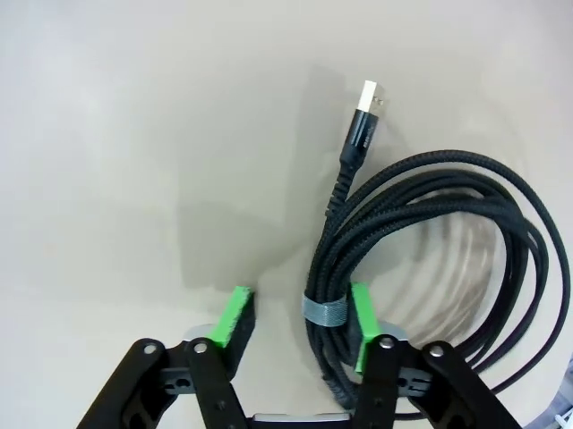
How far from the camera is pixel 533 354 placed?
0.194 m

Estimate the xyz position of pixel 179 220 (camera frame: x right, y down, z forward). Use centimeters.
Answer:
(-4.9, 0.0, 14.1)

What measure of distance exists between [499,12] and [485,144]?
8.2cm

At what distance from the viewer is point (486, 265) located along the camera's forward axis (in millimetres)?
165

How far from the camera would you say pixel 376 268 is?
157 millimetres

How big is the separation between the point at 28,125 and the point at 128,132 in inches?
2.41

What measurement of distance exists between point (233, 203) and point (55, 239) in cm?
9.7

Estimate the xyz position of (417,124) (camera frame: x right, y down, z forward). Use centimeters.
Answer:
(6.1, -4.6, 14.0)

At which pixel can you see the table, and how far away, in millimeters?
(134, 133), 129 millimeters

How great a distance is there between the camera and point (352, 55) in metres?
0.129

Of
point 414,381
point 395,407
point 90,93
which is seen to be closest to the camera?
point 395,407

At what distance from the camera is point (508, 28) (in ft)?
0.425

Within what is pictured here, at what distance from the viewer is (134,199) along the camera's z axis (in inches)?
5.36

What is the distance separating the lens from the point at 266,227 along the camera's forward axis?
0.145 metres

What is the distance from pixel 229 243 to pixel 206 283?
0.024 meters

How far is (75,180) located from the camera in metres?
0.130

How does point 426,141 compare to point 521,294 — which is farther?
point 521,294

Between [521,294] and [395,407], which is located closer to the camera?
[395,407]

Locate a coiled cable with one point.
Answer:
(333,256)
